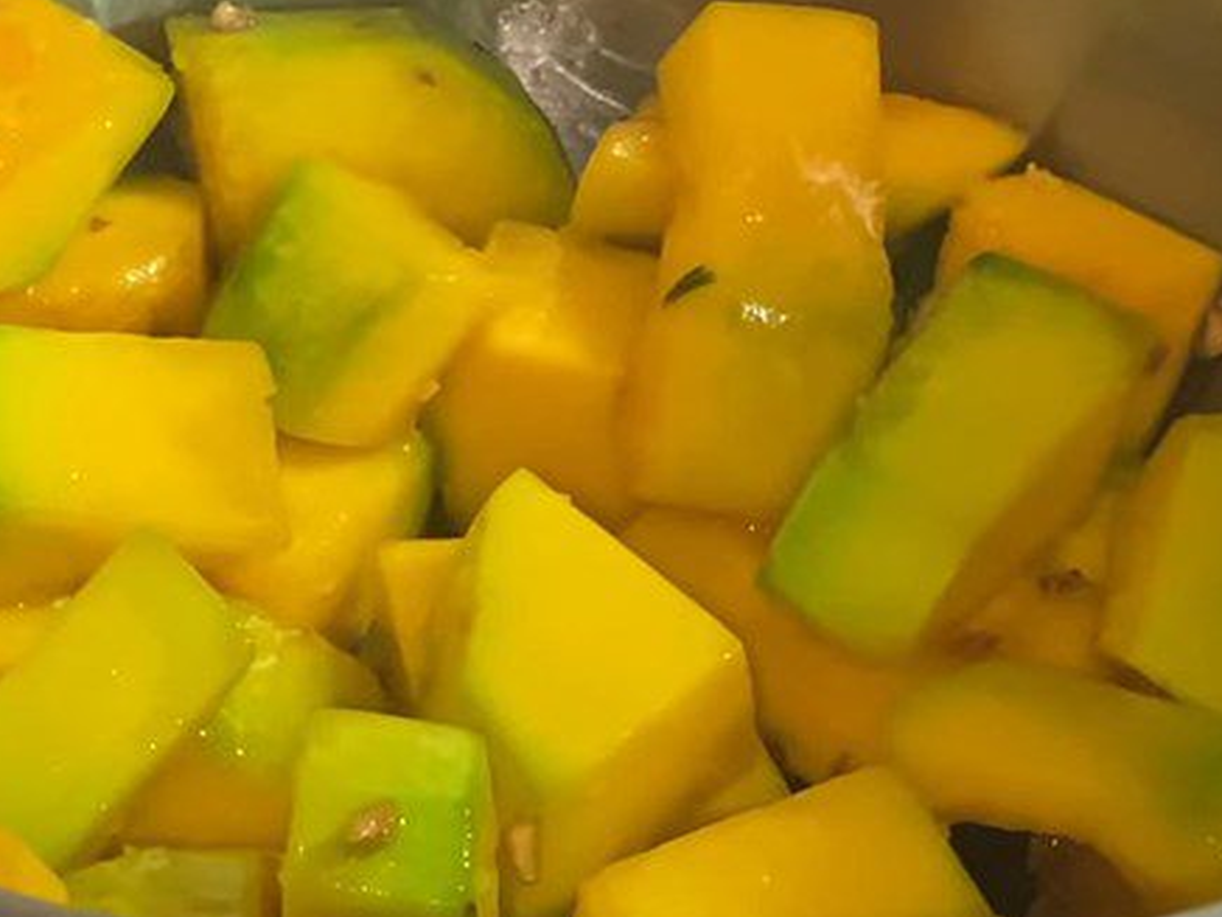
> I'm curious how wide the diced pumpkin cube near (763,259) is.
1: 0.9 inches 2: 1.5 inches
1
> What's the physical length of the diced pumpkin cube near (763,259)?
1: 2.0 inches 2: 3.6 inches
1
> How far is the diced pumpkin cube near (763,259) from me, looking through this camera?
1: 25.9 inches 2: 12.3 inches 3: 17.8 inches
3
